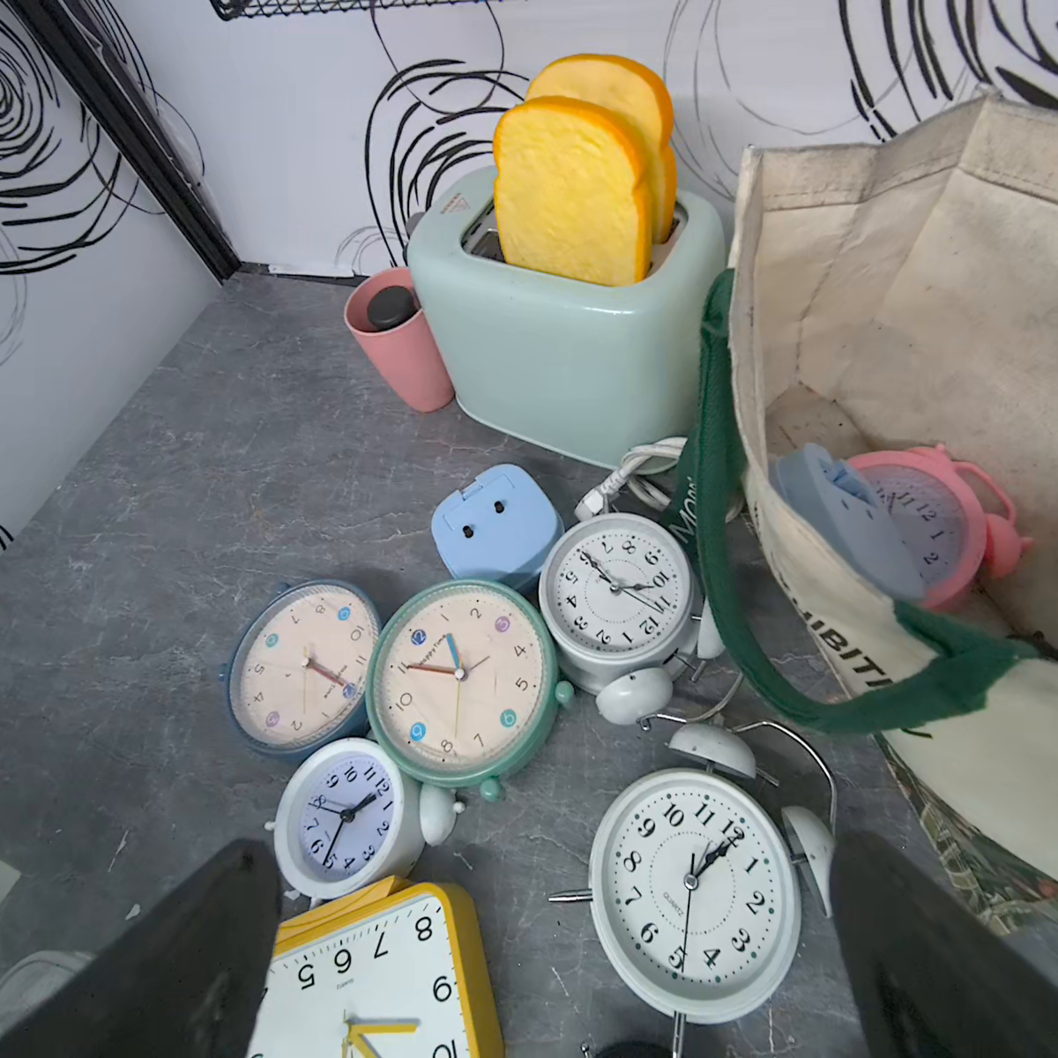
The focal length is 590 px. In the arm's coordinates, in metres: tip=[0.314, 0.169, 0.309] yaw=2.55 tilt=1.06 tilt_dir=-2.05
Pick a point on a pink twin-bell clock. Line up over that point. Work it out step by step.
Pink twin-bell clock: pixel (924, 523)
Spot straight below the gripper: (654, 923)
Offset right in the picture ≈ 0.187 m
Offset up in the picture ≈ 0.200 m
Picture right, in the arm's axes = (cos(yaw), sin(yaw)) = (cos(2.55), sin(2.55)) = (-0.830, 0.558)
Picture up, in the arm's axes = (-sin(yaw), cos(yaw)) = (-0.558, -0.830)
Move = offset right · picture right + offset up · picture up = 0.187 · (-0.830, 0.558) + 0.200 · (-0.558, -0.830) = (-0.267, -0.062) m
Target = tip + move = (0.314, 0.169) + (-0.267, -0.062) = (0.047, 0.107) m
Length of the move = √((-0.267)² + (-0.062)²) = 0.274 m
Lined up before the move (within 0.02 m)? 0.274 ≥ 0.02, so no
